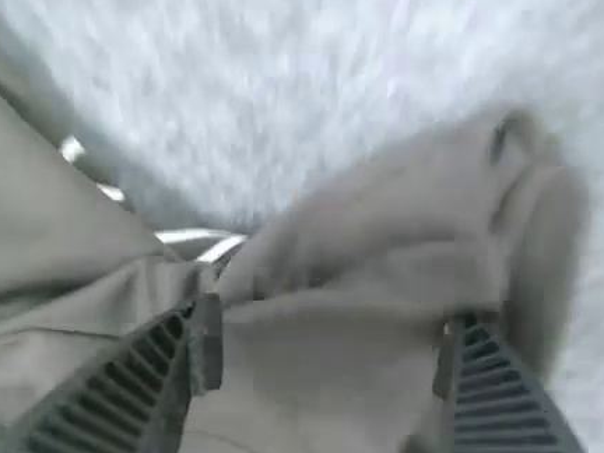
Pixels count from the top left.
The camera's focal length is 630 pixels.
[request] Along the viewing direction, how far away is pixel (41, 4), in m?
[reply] roughly 0.156 metres
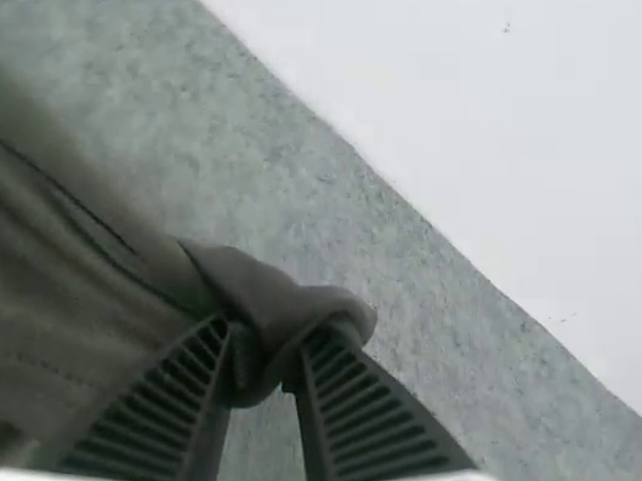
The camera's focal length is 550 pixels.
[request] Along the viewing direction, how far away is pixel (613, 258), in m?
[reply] roughly 0.376 metres
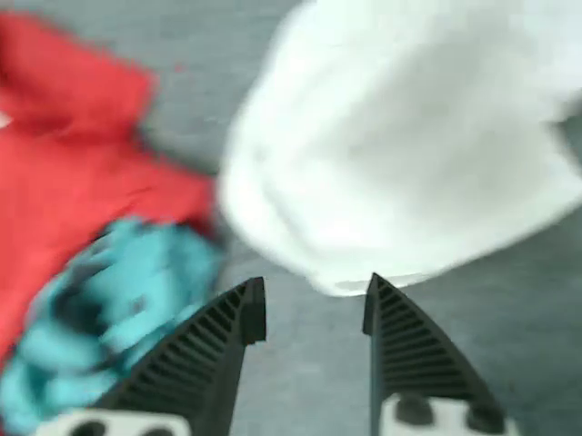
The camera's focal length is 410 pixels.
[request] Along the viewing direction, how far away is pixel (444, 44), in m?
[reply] roughly 0.217 metres
